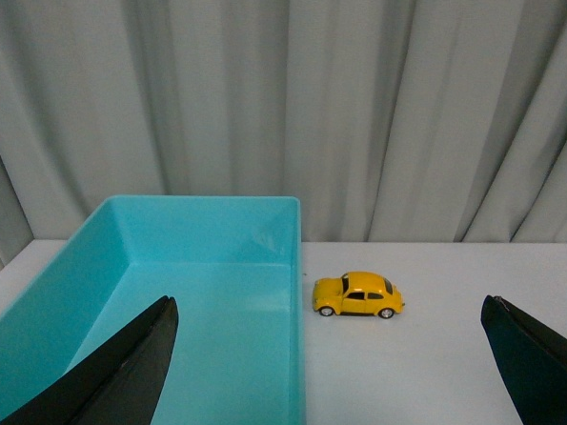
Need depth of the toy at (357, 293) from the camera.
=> I'd say 42.5 cm.
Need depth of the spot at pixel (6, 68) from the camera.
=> I'd say 42.2 cm.
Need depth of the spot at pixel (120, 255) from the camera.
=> I'd say 48.5 cm.
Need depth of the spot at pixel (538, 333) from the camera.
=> I'd say 8.1 cm.
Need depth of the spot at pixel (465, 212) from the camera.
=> I'd say 55.0 cm.
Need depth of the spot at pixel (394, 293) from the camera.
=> I'd say 43.2 cm.
